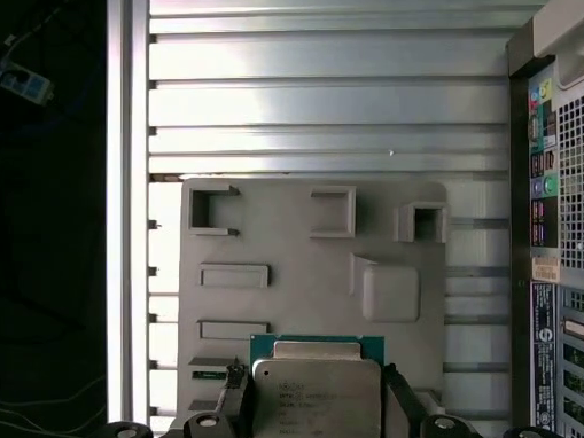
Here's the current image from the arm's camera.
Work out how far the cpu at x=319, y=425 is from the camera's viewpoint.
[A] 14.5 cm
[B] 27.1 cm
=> A
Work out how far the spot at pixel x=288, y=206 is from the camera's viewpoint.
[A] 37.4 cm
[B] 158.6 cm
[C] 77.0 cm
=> A
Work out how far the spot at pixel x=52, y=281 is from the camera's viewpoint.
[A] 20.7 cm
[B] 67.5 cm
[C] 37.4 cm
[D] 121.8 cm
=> D
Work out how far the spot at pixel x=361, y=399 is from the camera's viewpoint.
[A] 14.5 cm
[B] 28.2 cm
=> A
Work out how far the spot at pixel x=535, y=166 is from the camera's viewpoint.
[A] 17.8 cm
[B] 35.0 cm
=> B
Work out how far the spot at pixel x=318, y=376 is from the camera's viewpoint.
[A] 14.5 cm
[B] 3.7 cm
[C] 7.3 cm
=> A
